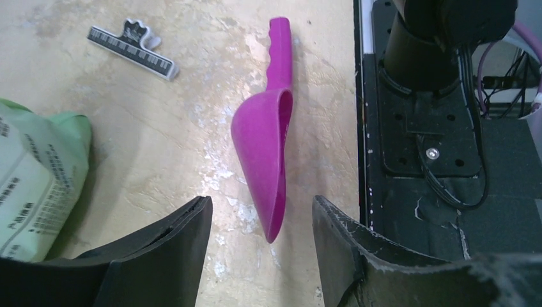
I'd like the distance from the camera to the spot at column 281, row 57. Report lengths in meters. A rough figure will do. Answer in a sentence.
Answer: The camera is 0.25 m from the spot at column 281, row 57.
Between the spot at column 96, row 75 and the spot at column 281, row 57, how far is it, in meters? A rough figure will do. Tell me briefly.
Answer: 0.23 m
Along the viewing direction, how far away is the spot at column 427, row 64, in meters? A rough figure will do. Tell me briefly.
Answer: Close to 0.20 m.
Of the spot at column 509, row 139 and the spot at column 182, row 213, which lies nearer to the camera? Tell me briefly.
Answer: The spot at column 182, row 213.
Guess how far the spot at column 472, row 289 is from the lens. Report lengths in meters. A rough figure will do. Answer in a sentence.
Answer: That's 0.03 m.
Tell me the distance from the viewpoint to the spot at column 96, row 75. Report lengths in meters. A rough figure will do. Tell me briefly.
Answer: Roughly 0.32 m from the viewpoint.
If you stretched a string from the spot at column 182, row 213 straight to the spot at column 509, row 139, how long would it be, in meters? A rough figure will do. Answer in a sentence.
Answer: It comes to 0.24 m.
